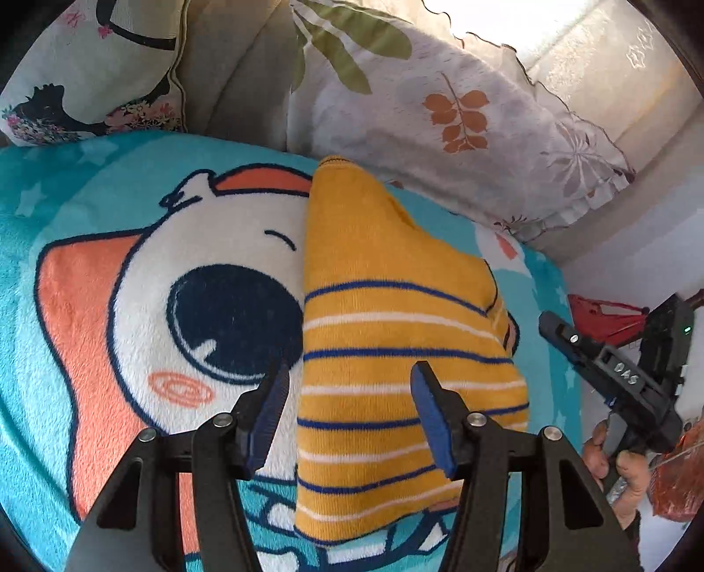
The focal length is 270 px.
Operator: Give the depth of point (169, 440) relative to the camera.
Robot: 6.3 centimetres
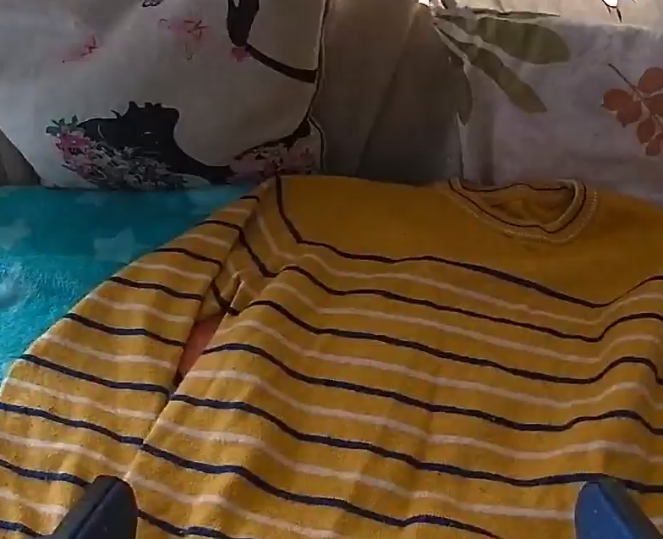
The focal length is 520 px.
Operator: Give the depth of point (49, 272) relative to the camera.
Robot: 40.1 centimetres
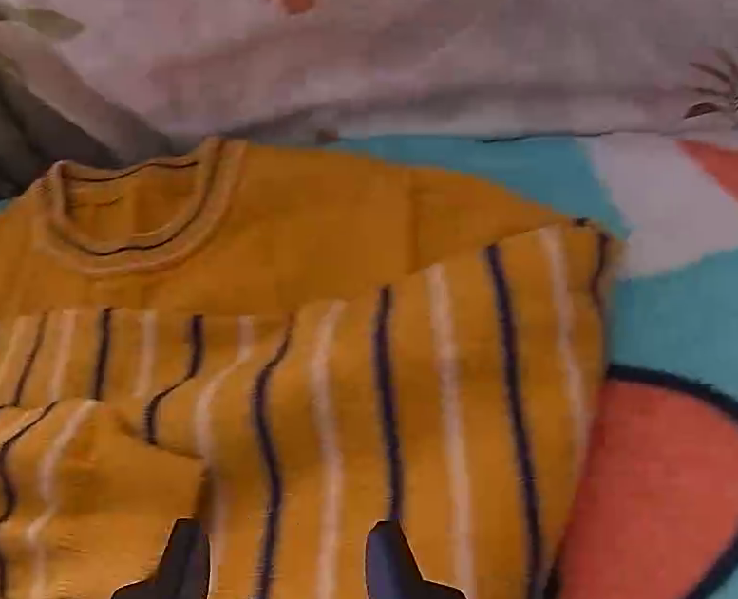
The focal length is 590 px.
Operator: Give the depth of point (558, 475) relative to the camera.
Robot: 17.5 centimetres
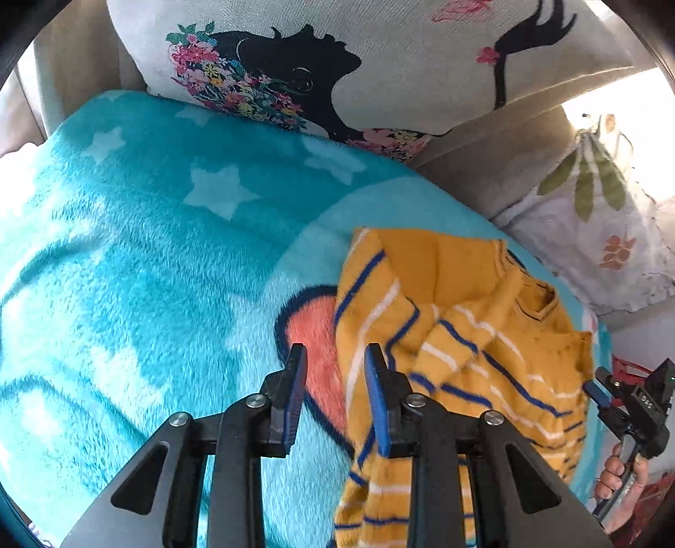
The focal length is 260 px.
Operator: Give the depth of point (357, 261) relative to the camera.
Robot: 16.5 centimetres
